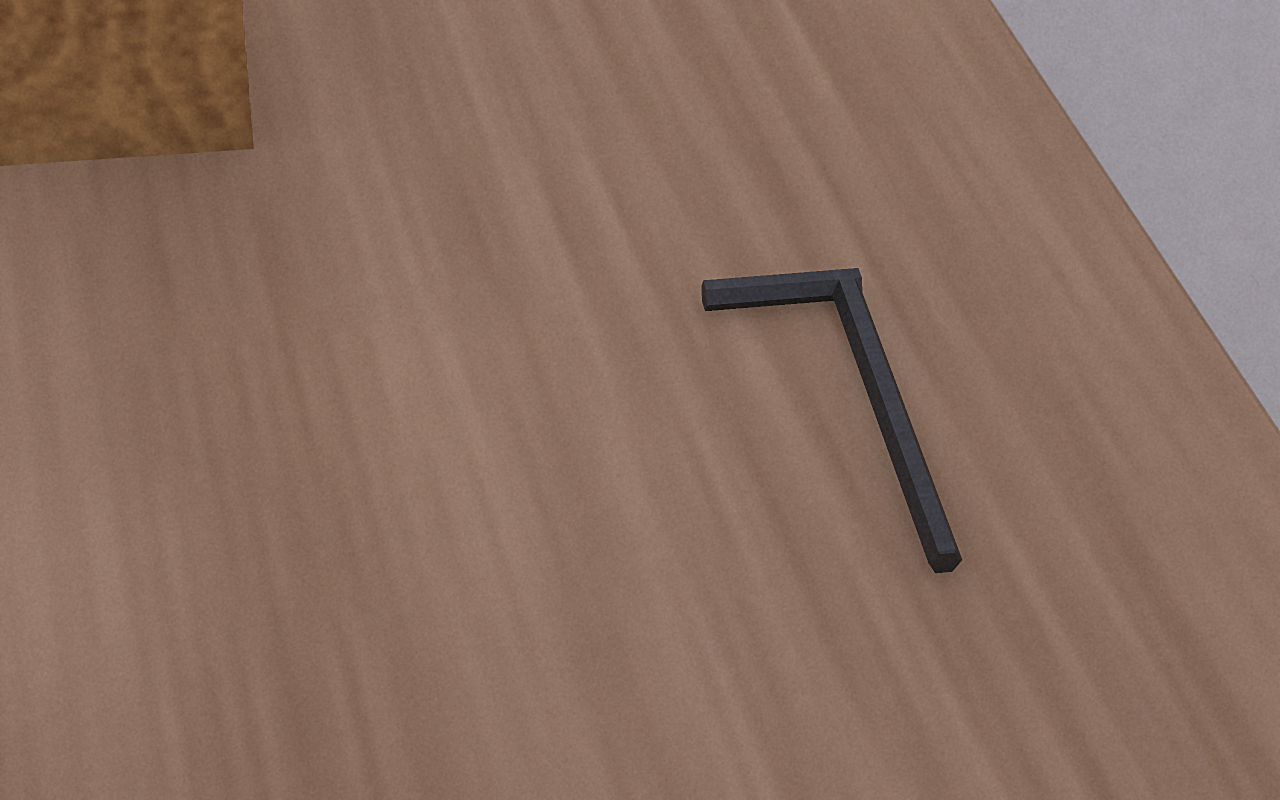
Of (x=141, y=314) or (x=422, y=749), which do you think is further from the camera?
(x=141, y=314)

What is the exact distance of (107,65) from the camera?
0.413 metres

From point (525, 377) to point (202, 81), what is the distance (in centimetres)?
7.9

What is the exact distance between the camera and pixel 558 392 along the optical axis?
382 millimetres

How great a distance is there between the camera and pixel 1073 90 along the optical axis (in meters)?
0.797

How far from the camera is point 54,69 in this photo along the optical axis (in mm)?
412

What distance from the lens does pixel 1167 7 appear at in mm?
723

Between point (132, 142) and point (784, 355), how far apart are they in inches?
4.50

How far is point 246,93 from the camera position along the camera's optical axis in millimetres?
420

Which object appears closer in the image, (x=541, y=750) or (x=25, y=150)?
(x=541, y=750)

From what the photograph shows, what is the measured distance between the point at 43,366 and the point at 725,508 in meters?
0.103

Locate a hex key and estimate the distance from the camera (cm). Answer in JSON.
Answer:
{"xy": [873, 379], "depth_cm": 38.0}

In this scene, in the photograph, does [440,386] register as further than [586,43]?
No

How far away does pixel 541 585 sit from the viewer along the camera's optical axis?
1.151 ft

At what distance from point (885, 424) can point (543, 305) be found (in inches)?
2.29

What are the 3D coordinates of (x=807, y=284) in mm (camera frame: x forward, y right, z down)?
(397, 25, -18)

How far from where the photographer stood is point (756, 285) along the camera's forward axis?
396mm

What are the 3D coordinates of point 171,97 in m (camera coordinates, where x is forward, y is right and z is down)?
(0.418, -0.075, -0.048)
